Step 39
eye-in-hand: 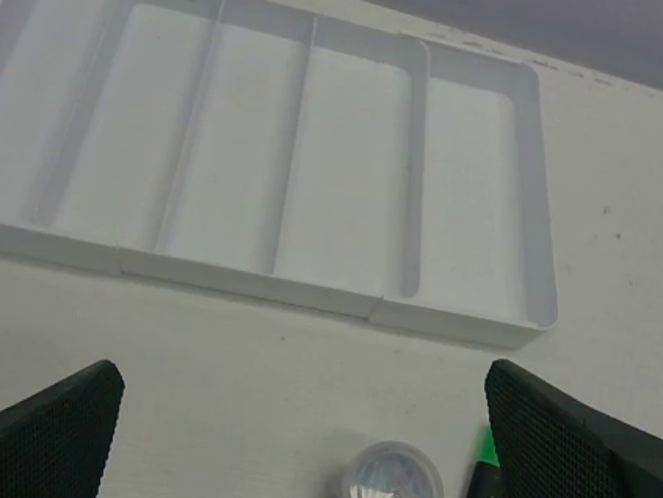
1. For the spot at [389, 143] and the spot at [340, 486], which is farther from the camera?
The spot at [389, 143].
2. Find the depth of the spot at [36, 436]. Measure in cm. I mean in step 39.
10.4 centimeters.
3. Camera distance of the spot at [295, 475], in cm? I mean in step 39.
38.4 centimeters.
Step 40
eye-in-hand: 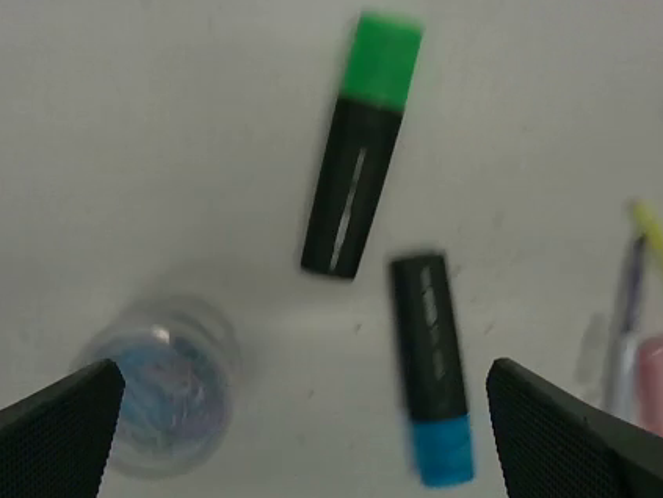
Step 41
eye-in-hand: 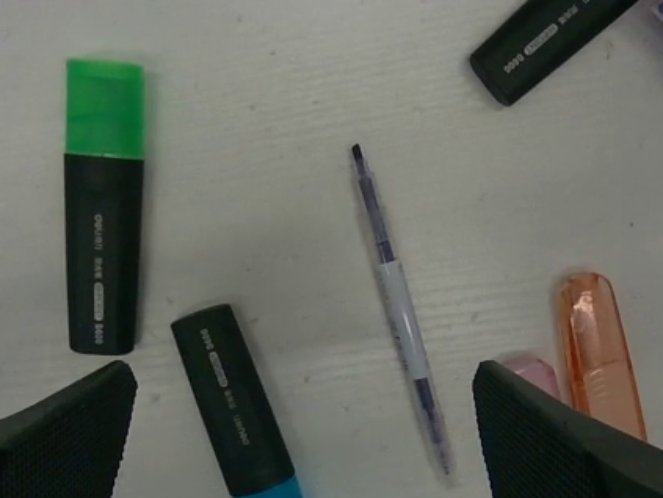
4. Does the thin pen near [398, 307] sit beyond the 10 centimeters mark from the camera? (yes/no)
Yes.
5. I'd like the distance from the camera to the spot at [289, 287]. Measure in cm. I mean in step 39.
42.2 centimeters.
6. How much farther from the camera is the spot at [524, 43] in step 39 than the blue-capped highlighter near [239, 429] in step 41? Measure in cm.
44.9 centimeters.
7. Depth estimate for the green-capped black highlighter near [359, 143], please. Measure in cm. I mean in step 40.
24.5 centimeters.
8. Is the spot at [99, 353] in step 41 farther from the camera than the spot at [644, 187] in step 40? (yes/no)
No.
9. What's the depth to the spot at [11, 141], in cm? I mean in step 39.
45.4 centimeters.
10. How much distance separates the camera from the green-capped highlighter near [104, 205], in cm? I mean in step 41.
21.4 centimeters.
